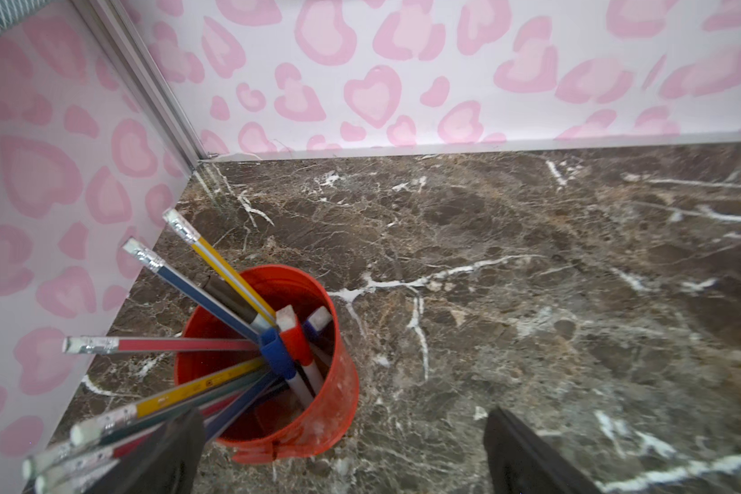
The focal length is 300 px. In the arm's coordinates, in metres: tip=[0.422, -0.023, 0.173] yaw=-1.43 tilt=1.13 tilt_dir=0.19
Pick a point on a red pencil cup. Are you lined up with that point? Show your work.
Red pencil cup: pixel (321, 405)
Where the gripper would land if lowered straight down: (364, 467)
Gap right in the image ≈ -0.016 m
Gap up in the image ≈ 0.017 m
Image right, in the arm's axes = (cos(yaw), sin(yaw)) = (cos(-1.43), sin(-1.43)) = (0.140, -0.990)
Image up, in the arm's axes = (-sin(yaw), cos(yaw)) = (0.990, 0.140)
Move = gap right × image right + gap up × image up = -0.016 × (0.140, -0.990) + 0.017 × (0.990, 0.140) = (0.015, 0.018) m
Goal = tip + move = (0.422, -0.023) + (0.015, 0.018) = (0.437, -0.005) m
Length of the move = √(0.015² + 0.018²) = 0.023 m
Lined up (within 0.02 m)? 0.023 ≥ 0.02, so no
